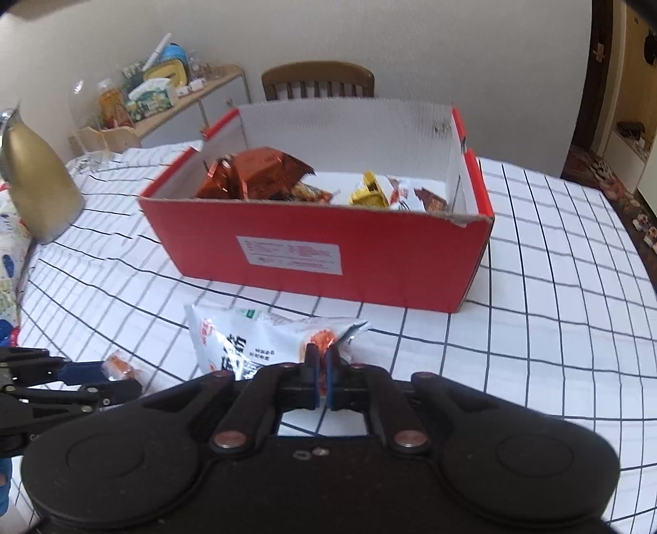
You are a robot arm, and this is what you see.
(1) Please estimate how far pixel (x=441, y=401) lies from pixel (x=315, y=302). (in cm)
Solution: 20.2 cm.
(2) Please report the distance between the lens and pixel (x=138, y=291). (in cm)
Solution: 30.3 cm.
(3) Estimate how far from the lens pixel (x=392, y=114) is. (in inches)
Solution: 12.4 in.
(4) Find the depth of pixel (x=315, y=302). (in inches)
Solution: 10.6 in.
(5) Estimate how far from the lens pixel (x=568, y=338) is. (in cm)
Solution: 20.8 cm.
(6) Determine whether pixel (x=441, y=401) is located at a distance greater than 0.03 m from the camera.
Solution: Yes.
